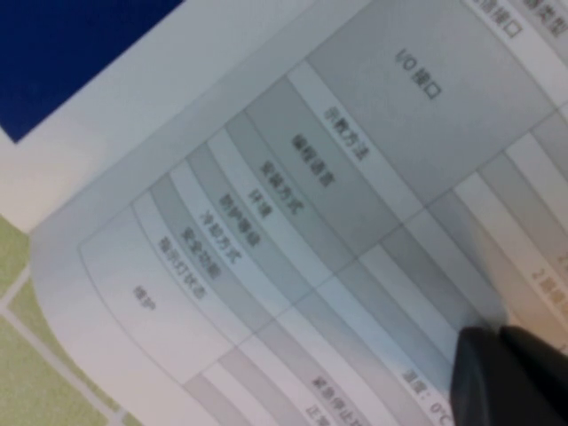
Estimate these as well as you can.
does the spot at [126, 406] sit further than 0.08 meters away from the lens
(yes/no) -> Yes.
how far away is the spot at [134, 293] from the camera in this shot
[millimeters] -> 131 millimeters.
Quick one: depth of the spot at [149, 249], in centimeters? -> 13 centimeters.
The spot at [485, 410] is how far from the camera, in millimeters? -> 88 millimeters.
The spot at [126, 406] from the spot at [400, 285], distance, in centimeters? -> 7 centimeters.
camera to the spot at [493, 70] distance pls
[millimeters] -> 117 millimeters.
